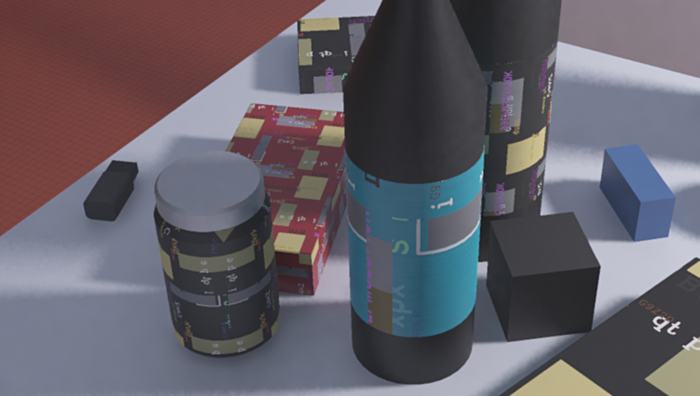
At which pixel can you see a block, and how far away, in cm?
(636, 193), 74.3 cm

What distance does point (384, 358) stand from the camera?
0.648 m

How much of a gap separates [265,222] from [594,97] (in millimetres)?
385

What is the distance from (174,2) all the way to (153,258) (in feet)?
6.320

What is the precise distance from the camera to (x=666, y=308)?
0.653 m

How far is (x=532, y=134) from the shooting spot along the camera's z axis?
69.2 centimetres

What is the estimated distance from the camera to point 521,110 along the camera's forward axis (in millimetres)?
675

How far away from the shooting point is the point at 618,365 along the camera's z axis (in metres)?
0.617

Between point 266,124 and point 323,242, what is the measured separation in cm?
13.3

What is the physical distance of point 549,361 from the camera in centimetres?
62.1

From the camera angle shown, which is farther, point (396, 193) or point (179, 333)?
point (179, 333)

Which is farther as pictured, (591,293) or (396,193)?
(591,293)

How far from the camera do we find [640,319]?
2.119 ft

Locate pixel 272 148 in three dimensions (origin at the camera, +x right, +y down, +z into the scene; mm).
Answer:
(-56, -36, 795)

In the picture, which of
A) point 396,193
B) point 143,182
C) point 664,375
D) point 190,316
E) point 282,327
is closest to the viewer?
point 396,193

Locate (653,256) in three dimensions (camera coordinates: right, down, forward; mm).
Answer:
(207, 40, 743)

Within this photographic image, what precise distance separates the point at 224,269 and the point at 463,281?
5.41 inches

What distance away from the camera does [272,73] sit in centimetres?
95.2
